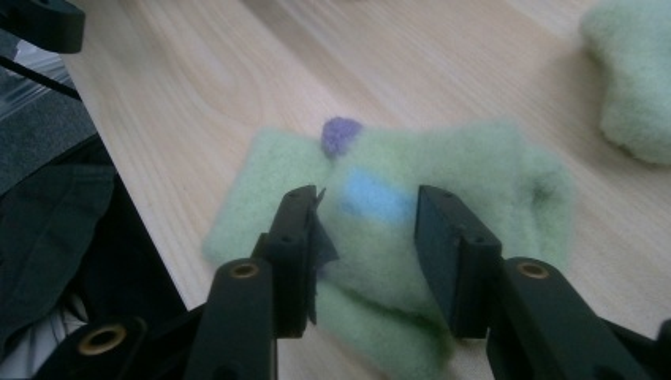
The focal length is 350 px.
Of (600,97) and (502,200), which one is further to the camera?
(600,97)

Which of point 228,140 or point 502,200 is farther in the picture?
point 228,140

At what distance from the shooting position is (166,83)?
0.169m

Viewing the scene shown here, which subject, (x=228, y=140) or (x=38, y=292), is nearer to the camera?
(x=228, y=140)

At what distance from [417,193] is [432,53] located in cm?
8.7

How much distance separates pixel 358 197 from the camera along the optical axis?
4.50 inches

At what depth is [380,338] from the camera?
0.362 feet

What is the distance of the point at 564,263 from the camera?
115 millimetres

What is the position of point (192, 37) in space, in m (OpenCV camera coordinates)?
(-0.075, -0.080, 0.179)

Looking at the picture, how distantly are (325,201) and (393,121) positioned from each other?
5.9 centimetres

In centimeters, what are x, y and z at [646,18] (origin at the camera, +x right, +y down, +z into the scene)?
(10.7, -5.9, 11.8)

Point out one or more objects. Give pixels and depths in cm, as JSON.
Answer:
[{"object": "sock", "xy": [492, 159], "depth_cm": 11.3}]

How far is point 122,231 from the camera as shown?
0.749ft

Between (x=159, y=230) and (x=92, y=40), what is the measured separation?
0.126 m

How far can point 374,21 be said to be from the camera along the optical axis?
167 mm

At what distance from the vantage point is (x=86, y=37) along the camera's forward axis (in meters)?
0.189

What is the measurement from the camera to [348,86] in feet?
0.506

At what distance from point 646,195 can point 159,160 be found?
19.1 cm
